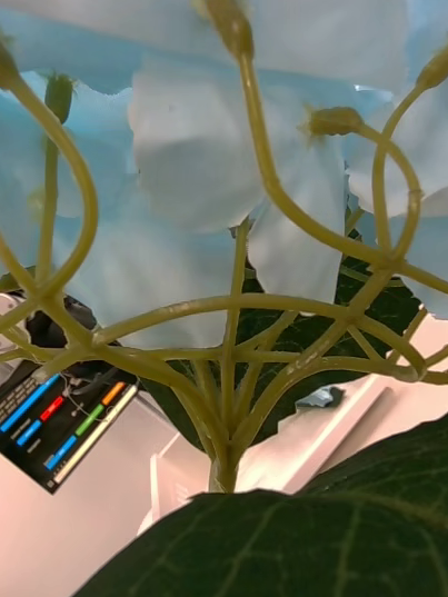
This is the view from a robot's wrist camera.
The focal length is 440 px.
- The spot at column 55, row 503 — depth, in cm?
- 232.8 centimeters
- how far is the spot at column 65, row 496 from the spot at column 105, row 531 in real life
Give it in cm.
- 31.5 centimeters
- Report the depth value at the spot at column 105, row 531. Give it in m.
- 2.396 meters
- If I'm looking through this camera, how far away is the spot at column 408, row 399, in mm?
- 531 millimeters
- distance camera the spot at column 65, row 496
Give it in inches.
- 91.8 inches
